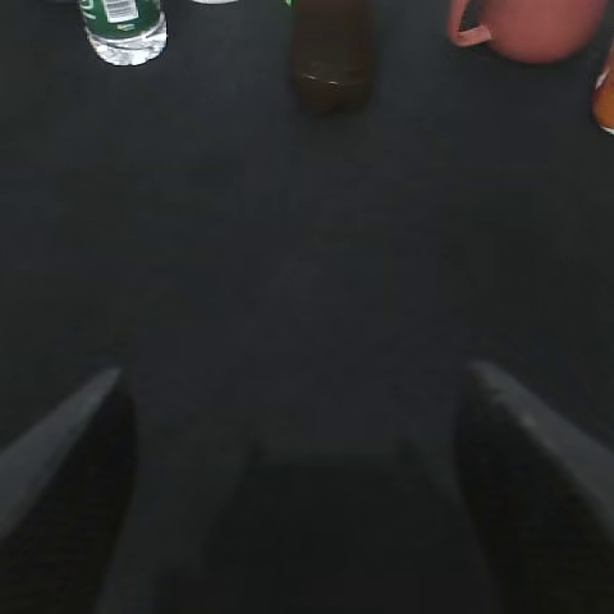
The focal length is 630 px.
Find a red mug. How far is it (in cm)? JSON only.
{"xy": [527, 31], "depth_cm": 38.2}
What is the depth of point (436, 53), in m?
0.410
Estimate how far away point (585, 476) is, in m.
0.080
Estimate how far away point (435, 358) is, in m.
0.278
